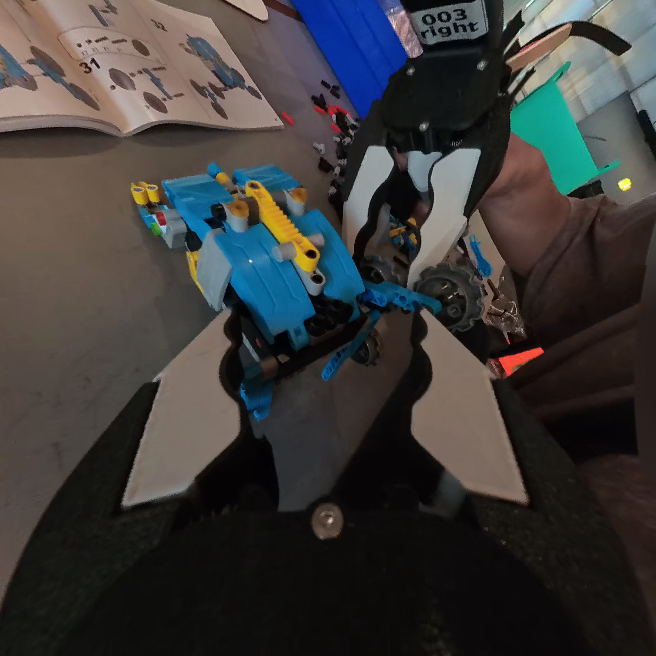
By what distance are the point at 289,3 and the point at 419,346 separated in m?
0.621

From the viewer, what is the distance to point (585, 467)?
8.23 inches

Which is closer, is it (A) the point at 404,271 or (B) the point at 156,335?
(B) the point at 156,335

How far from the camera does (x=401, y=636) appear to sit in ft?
0.126

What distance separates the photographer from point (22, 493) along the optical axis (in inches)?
4.93

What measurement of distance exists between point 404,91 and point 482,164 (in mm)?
75

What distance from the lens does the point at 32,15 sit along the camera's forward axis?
194mm

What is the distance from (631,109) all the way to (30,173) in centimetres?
709.3

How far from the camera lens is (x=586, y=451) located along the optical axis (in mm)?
217

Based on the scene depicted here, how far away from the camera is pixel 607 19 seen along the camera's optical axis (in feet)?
13.892

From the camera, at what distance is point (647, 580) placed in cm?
15.1

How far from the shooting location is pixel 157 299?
0.613ft

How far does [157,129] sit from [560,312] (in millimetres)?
428

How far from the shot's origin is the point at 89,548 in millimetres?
51

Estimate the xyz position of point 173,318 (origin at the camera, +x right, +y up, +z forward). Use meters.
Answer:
(-0.099, 0.006, 0.189)

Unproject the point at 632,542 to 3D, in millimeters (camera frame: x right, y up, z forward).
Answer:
(179, -126, 165)

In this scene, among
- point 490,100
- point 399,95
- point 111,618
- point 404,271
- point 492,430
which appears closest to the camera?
point 111,618

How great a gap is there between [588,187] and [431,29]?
3360mm

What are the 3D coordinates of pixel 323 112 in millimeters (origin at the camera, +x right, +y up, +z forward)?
(-6, 296, 406)

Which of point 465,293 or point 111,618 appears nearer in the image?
point 111,618

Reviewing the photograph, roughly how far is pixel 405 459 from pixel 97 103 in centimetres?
34.7

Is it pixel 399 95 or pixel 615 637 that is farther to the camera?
pixel 399 95

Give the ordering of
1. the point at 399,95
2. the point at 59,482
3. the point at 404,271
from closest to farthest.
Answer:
the point at 59,482 < the point at 399,95 < the point at 404,271
